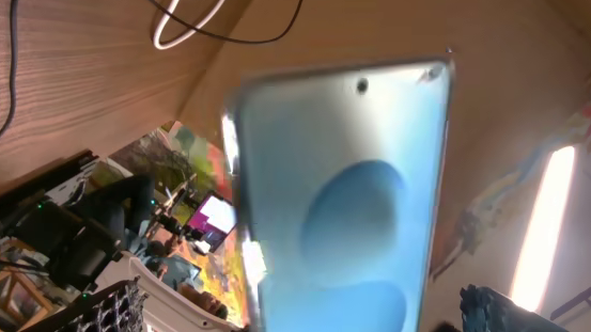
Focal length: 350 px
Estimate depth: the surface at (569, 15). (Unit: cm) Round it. 73
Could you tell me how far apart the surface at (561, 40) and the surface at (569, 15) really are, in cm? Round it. 5
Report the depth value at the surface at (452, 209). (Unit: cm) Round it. 94
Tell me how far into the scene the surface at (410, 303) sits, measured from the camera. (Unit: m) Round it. 0.13
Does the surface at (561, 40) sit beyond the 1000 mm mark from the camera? no
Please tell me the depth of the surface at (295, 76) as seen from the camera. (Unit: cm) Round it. 9
